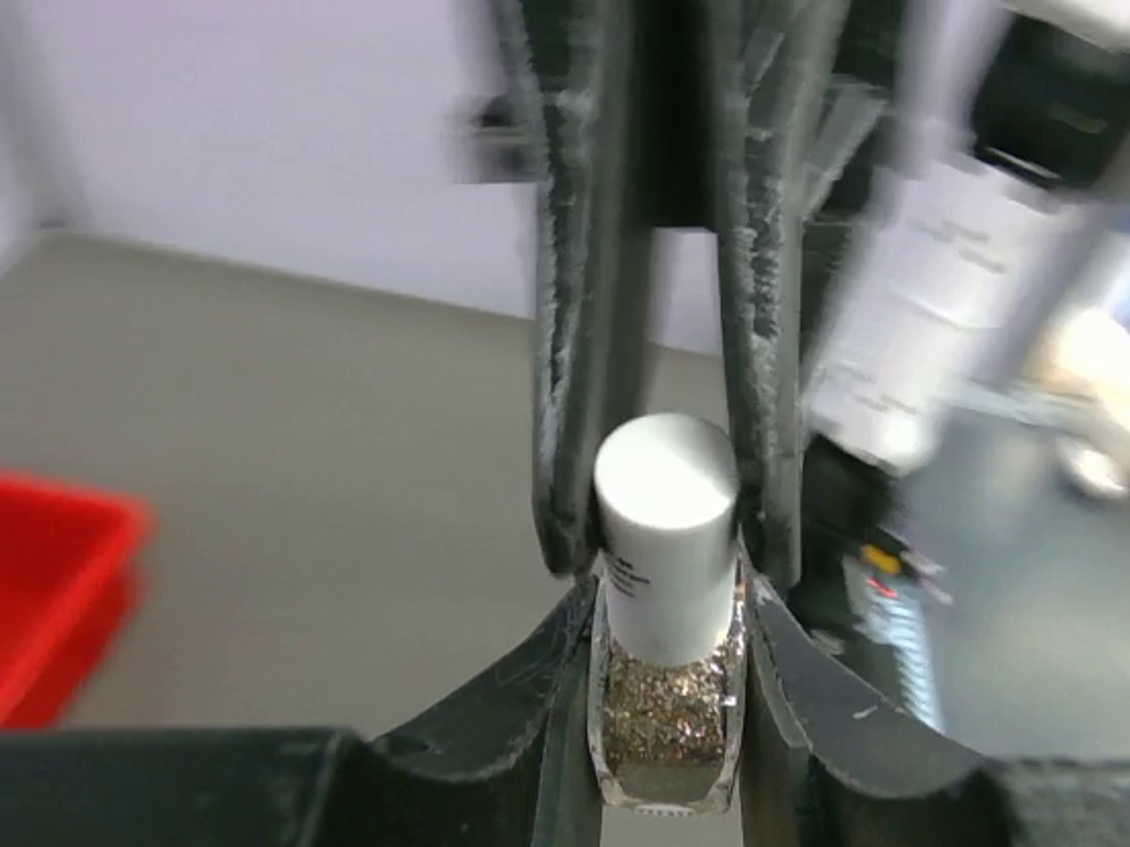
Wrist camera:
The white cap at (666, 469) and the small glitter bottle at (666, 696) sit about 4 centimetres from each other.
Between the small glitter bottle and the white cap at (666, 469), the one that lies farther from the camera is the small glitter bottle.
